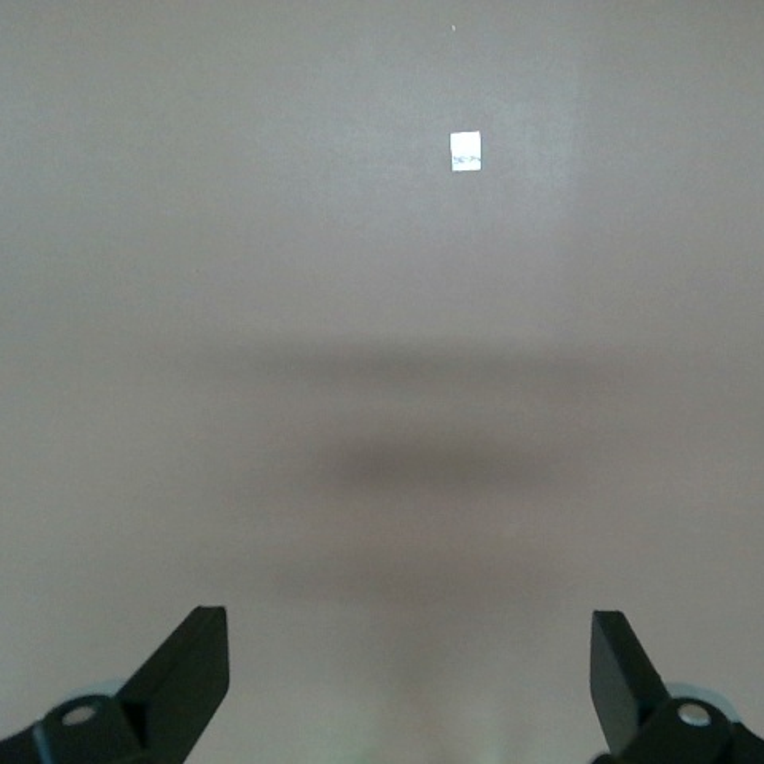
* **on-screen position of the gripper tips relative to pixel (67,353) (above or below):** below
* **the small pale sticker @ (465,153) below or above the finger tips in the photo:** above
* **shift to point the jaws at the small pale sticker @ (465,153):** right 22 mm and up 226 mm
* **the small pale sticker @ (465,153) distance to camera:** 512 mm
